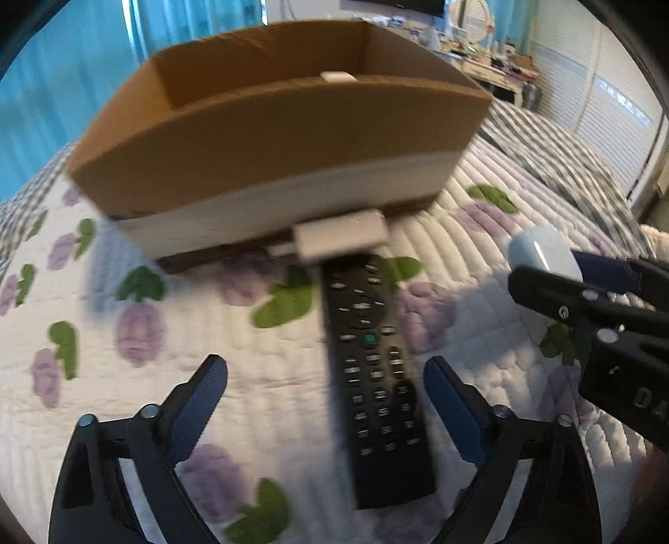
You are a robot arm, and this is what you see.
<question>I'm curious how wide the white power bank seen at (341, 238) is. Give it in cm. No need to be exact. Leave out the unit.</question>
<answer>2</answer>
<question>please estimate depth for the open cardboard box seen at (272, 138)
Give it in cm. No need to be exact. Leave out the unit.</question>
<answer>9</answer>
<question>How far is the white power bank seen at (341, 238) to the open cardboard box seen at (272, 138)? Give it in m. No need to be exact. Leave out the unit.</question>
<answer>0.07</answer>
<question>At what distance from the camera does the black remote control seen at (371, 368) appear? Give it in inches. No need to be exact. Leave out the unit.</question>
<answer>5</answer>
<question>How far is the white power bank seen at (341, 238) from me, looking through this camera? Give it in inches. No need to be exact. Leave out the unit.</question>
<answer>6</answer>
